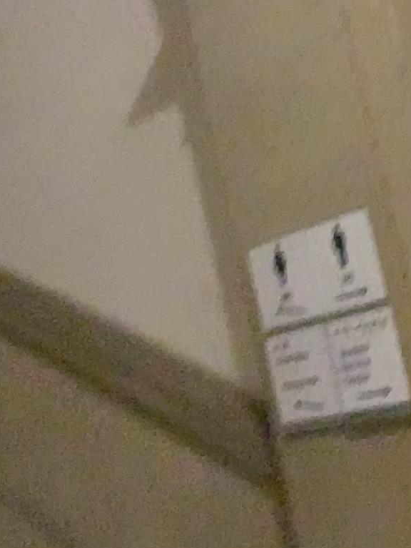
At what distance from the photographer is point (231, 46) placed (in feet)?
9.03

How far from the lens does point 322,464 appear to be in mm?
2701

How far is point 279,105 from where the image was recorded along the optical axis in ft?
8.68

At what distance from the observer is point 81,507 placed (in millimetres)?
3889

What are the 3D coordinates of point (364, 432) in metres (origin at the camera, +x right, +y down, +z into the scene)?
(0.35, 0.35, 2.56)

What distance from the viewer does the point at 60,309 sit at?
153 inches

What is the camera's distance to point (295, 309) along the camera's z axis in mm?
2689

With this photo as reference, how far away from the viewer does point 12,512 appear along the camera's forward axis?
13.5ft

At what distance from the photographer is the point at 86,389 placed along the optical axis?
3.84 meters

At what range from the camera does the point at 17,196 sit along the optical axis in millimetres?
4318

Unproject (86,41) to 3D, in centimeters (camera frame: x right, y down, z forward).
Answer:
(-40, -79, 385)
